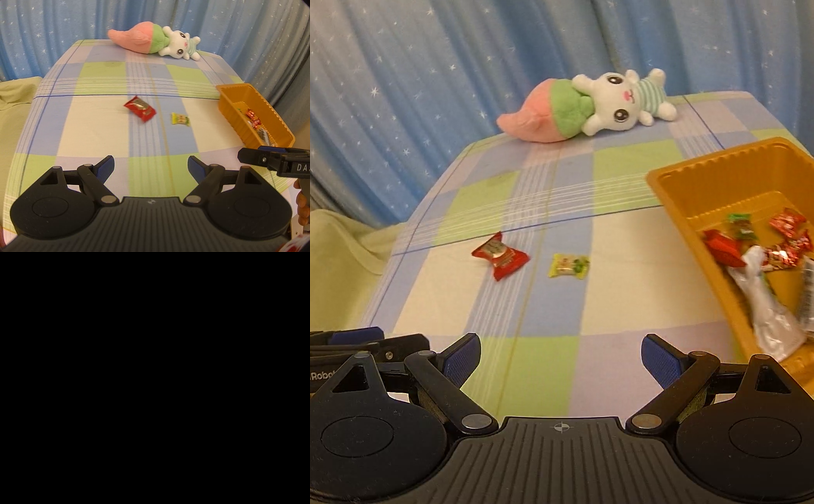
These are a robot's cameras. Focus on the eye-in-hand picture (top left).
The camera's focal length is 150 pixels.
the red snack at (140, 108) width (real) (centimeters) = 3.6
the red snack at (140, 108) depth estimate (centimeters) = 31.2
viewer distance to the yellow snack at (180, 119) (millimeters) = 336
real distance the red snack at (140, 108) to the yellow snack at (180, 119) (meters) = 0.098
